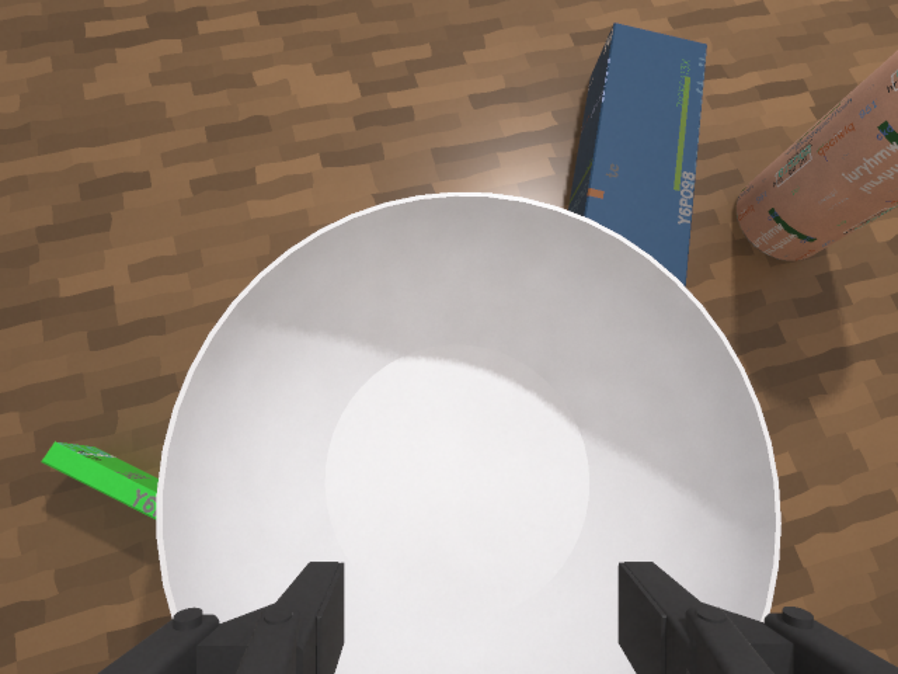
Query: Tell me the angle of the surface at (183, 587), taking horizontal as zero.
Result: Approximately 88 deg.
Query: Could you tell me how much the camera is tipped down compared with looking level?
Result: Approximately 73 deg.
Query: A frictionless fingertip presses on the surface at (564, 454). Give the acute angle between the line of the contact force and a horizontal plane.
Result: Approximately 90 deg.
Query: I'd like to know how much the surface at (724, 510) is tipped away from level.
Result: Approximately 76 deg.
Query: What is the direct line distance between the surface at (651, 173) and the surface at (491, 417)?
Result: Approximately 5.6 inches.
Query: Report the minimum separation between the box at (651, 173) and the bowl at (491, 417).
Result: Approximately 0.5 inches.
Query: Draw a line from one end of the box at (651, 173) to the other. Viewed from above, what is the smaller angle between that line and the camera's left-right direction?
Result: Approximately 78 deg.
